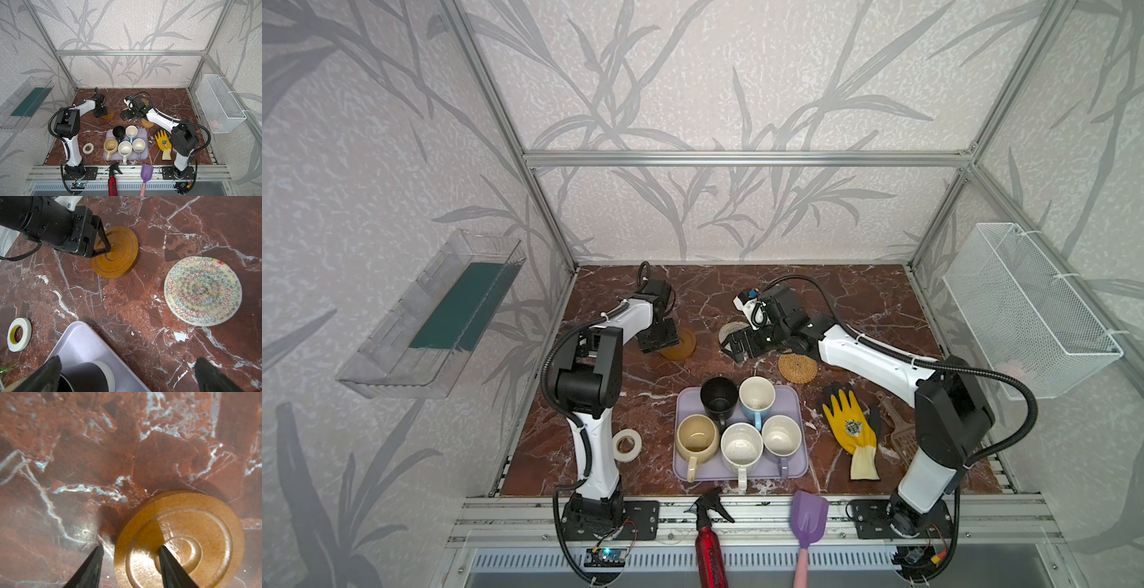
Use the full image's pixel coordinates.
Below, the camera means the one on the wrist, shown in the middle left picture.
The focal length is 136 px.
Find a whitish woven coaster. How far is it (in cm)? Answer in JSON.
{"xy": [202, 291], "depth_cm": 20.9}
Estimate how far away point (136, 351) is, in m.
0.229
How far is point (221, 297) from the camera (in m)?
0.199
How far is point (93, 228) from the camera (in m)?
0.214
